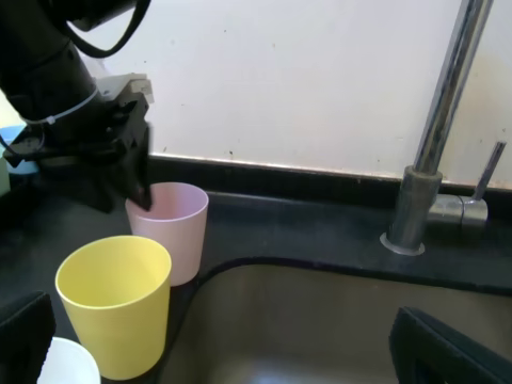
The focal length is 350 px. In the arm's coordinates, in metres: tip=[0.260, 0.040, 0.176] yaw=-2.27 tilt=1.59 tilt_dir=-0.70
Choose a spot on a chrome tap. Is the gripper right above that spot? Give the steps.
Chrome tap: pixel (447, 127)
Where the gripper would land: below the image
Gap right in the image: about 0.222 m
Gap up in the image: about 0.272 m
Image right, in the arm's axes = (cos(yaw), sin(yaw)) = (cos(-2.27), sin(-2.27)) = (-0.644, -0.765)
Image up, in the arm's axes = (-sin(yaw), cos(yaw)) = (0.765, -0.644)
Move = gap right * image right + gap up * image up = 0.222 * (-0.644, -0.765) + 0.272 * (0.765, -0.644) = (0.065, -0.345) m
Target = tip + move = (0.260, 0.040) + (0.065, -0.345) = (0.325, -0.305) m
Length of the move = sqrt(0.065^2 + (-0.345)^2) = 0.351 m
Lined up (within 0.02 m)? 0.351 >= 0.02, so no
